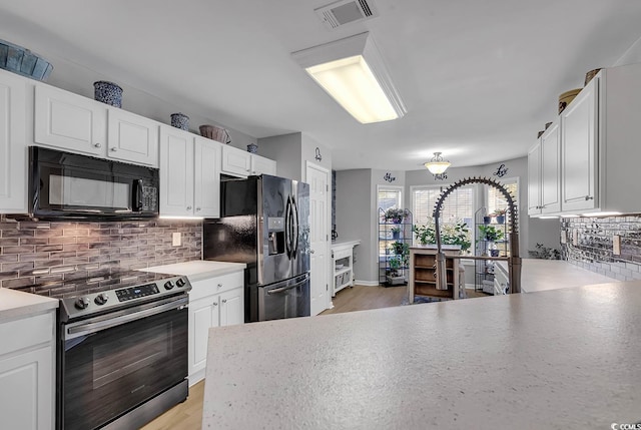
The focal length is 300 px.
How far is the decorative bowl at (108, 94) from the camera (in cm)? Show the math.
Endpoints: (93, 94), (123, 94)
Real size ≈ 19.9 cm
Size in pixels = 123 - 93 = 30 px
Distance from the camera = focal length × real size / size in pixels = 300 × 19.9 / 30 = 199.0 cm
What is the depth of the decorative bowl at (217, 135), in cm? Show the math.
Endpoints: (198, 128), (231, 138)
Real size ≈ 33.1 cm
Size in pixels = √((231 - 198)² + (138 - 128)²) = 34 px
Distance from the camera = focal length × real size / size in pixels = 300 × 33.1 / 34 = 292.1 cm
